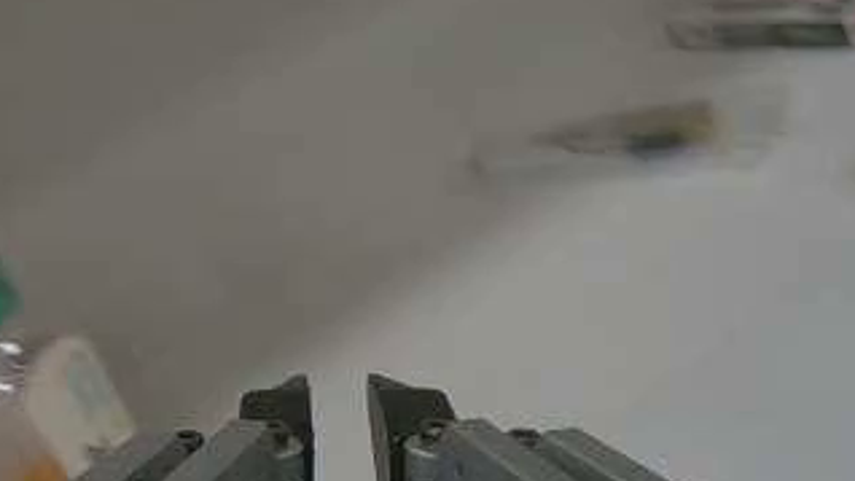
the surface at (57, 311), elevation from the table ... 6 cm
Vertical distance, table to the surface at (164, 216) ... 8 cm
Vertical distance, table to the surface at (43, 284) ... 8 cm
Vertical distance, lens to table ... 28 cm
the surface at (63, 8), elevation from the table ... 23 cm
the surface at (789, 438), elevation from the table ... 0 cm
